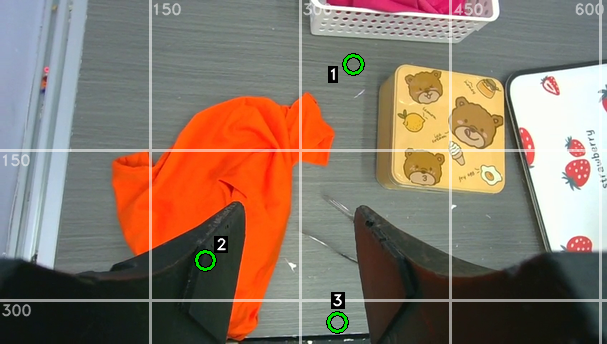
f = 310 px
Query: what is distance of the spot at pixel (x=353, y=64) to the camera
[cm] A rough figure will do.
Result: around 51cm
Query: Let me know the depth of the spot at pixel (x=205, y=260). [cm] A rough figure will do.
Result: around 9cm
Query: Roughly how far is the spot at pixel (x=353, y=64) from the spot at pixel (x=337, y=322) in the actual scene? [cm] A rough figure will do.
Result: around 41cm
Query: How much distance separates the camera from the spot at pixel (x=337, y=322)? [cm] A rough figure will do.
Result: around 45cm
